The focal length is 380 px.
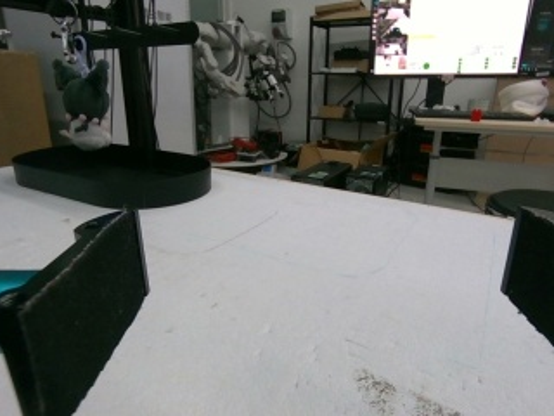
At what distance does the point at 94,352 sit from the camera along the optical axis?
0.07 metres

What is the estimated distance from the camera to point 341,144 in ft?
9.90

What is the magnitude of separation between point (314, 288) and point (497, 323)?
112 millimetres

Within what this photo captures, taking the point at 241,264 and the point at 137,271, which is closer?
the point at 137,271

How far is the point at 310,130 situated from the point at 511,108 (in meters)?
2.16

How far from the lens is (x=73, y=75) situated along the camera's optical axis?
0.55 meters

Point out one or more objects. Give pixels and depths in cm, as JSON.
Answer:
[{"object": "grey plush keychain", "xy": [83, 97], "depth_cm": 53.8}]

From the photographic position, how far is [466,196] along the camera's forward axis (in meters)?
2.64

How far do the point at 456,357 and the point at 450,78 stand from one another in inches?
65.51

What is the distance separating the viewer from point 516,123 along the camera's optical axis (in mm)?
1273

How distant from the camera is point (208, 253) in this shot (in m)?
0.30

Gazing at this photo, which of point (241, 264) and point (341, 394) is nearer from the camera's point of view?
point (341, 394)

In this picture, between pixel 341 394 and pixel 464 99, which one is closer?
pixel 341 394

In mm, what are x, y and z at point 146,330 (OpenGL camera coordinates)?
(-73, -69, -213)

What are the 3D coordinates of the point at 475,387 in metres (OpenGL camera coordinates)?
(0.093, -0.084, -0.173)

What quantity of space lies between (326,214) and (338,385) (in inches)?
9.19

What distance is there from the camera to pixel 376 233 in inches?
13.70

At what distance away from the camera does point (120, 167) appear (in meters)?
0.58
